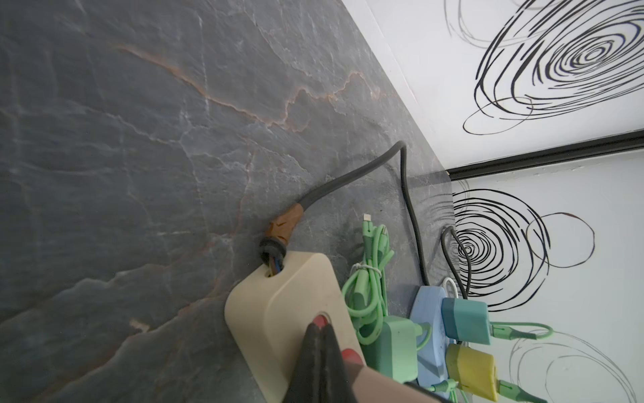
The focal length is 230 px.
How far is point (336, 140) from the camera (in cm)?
18.9
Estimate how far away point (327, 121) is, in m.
0.182
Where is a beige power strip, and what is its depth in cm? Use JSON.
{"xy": [273, 305], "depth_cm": 8.6}
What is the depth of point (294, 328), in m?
0.091
